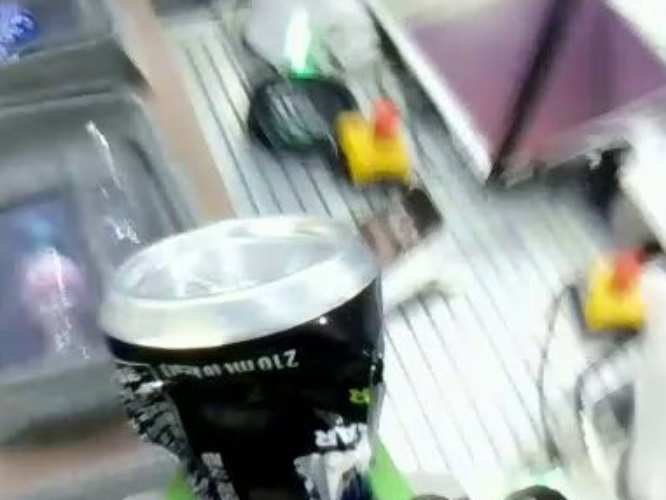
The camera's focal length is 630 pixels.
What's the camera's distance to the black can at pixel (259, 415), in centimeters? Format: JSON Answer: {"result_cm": 10.2}
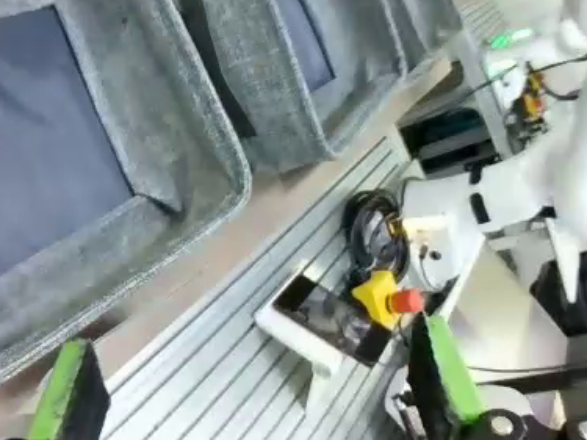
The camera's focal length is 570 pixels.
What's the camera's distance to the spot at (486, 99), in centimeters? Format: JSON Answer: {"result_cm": 195.5}
